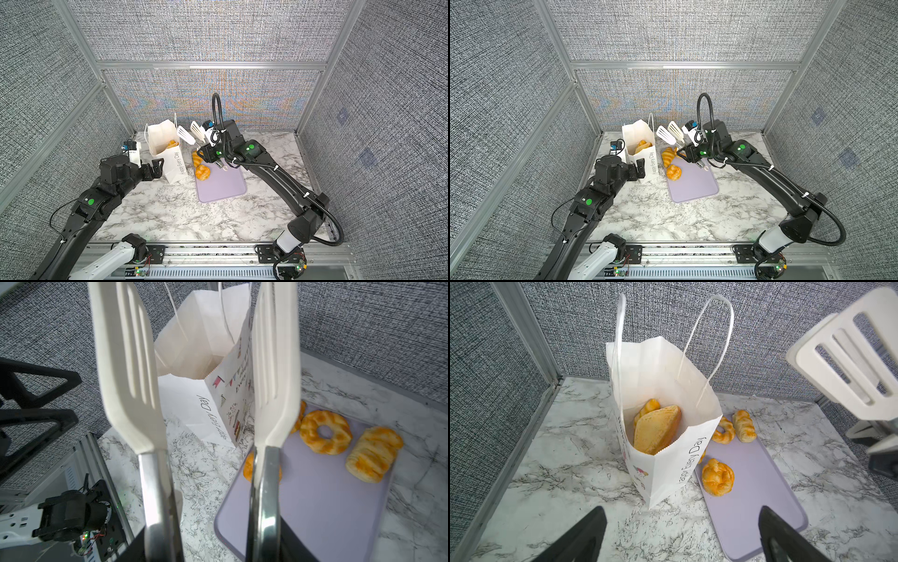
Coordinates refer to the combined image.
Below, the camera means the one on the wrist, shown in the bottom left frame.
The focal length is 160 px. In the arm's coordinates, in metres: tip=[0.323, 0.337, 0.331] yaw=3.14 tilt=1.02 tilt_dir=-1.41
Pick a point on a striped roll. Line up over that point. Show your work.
Striped roll: at (373, 454)
Where the gripper would land: (251, 512)
Gap right in the picture ~ 0.247 m
Gap up in the picture ~ 0.087 m
Picture right, in the arm's axes = (cos(yaw), sin(yaw)) = (cos(3.14), sin(3.14)) = (-1.000, 0.002)
Picture up, in the arm's axes = (-sin(yaw), cos(yaw)) = (-0.002, -1.000)
Move = gap right * picture right + gap up * picture up = 0.247 * (-1.000, 0.002) + 0.087 * (-0.002, -1.000) = (-0.247, -0.087) m
Target = tip + move = (0.323, 0.337) + (-0.247, -0.087) = (0.076, 0.250) m
Length of the move = sqrt((-0.247)**2 + (-0.087)**2) = 0.262 m
Lined up to begin with (within 0.02 m)? 0.262 >= 0.02, so no
